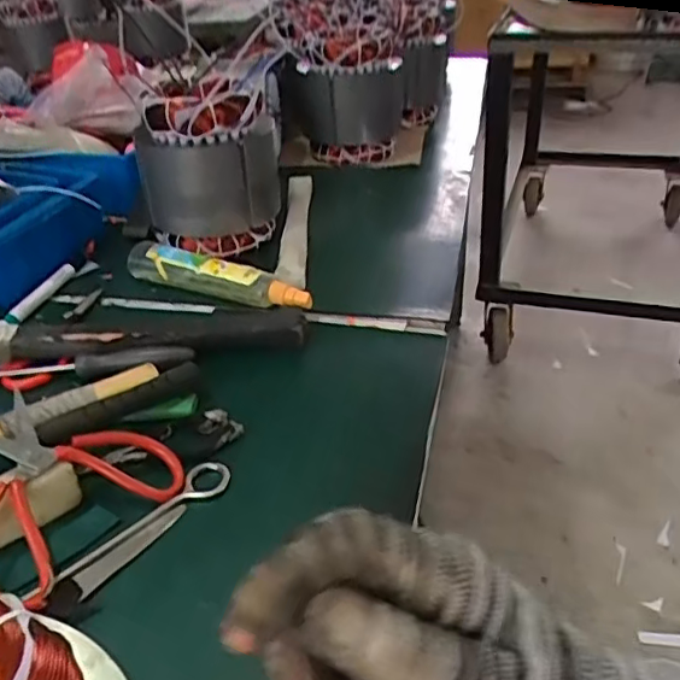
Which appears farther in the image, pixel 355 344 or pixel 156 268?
pixel 156 268

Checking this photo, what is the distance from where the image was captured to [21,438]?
46.5 cm

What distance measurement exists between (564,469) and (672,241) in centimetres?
128.0

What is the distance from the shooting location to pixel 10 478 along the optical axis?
45.0 centimetres

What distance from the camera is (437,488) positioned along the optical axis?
5.032ft

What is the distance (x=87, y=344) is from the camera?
1.972 feet

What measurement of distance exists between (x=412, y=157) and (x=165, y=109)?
17.96 inches

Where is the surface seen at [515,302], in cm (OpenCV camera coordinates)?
(44.0, -9.5, 171.5)

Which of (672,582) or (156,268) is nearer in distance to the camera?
(156,268)

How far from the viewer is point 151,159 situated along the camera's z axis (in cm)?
71.9

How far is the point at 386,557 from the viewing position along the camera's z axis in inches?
7.69

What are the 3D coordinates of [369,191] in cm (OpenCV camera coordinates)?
(4.1, -20.5, 94.2)

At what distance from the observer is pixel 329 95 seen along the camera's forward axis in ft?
2.94

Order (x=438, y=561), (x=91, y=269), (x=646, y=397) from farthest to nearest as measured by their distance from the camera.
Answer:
(x=646, y=397)
(x=91, y=269)
(x=438, y=561)

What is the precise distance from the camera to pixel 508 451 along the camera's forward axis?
1.54 metres

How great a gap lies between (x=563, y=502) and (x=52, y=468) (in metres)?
1.14

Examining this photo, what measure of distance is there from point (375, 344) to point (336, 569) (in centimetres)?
44.7

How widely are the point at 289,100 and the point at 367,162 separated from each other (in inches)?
5.52

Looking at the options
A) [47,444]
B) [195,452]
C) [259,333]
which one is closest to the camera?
[47,444]

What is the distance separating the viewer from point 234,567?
1.522ft

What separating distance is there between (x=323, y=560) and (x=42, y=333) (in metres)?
0.50

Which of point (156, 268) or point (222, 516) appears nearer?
point (222, 516)

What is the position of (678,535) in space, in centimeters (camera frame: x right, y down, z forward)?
(65.5, 37.9, 132.5)
